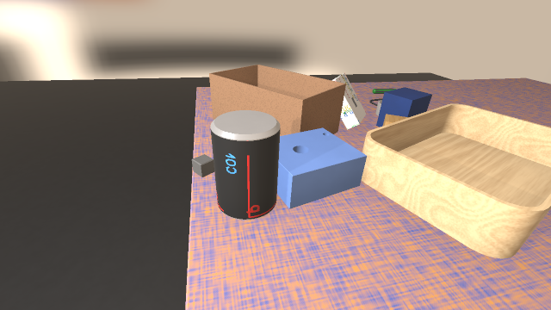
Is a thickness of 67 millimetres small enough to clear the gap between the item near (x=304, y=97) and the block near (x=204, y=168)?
yes
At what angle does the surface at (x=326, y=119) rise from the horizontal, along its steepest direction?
90 degrees
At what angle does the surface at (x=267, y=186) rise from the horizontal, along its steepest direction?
90 degrees
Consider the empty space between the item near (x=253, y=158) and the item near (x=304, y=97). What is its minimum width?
102 millimetres
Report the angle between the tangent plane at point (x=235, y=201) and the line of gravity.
0 degrees
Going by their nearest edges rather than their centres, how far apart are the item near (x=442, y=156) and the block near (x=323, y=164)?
11 millimetres
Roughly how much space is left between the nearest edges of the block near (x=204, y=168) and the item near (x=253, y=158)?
46 millimetres
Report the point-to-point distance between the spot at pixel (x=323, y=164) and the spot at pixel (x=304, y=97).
264 millimetres
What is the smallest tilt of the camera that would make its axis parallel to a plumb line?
60 degrees
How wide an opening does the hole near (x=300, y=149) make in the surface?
22 millimetres
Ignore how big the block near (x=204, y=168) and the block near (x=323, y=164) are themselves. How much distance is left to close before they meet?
63 millimetres
